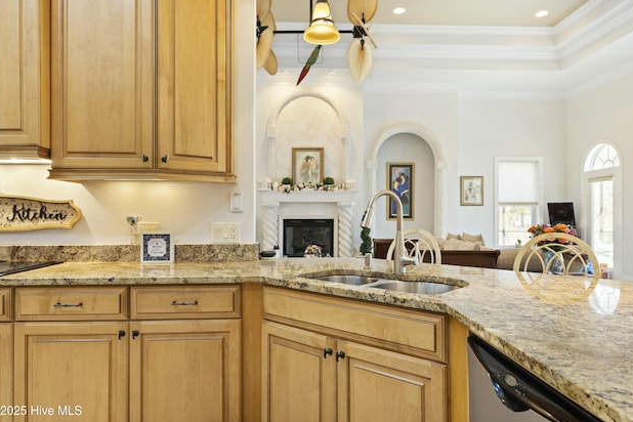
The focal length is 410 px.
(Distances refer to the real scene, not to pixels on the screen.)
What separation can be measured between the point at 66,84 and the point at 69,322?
122cm

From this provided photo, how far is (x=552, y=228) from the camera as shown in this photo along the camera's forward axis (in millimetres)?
3741

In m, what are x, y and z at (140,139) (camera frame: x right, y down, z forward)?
(-0.92, -0.37, 2.17)

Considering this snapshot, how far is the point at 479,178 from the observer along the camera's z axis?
24.9 ft

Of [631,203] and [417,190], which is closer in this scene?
[631,203]

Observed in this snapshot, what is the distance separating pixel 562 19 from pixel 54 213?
21.9 ft

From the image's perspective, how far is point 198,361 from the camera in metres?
1.93

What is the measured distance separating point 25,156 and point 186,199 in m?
0.83

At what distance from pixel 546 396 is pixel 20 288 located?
2.07 meters

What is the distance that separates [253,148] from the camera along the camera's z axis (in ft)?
8.25

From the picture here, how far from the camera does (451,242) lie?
17.1 feet

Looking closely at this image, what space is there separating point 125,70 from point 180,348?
1.45 m

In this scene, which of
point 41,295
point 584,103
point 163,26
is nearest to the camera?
point 41,295

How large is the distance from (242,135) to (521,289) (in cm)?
173

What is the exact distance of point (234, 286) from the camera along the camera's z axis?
6.40 feet

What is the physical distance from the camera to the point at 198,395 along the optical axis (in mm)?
1928

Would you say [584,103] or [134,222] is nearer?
[134,222]

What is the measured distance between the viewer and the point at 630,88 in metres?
6.10

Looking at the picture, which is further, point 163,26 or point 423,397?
point 163,26

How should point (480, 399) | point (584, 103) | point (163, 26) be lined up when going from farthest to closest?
1. point (584, 103)
2. point (163, 26)
3. point (480, 399)

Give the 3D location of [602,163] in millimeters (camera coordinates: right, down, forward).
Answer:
(4724, -786, 6806)

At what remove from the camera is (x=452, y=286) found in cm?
178

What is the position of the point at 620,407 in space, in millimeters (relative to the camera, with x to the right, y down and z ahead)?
(442, 286, 600)
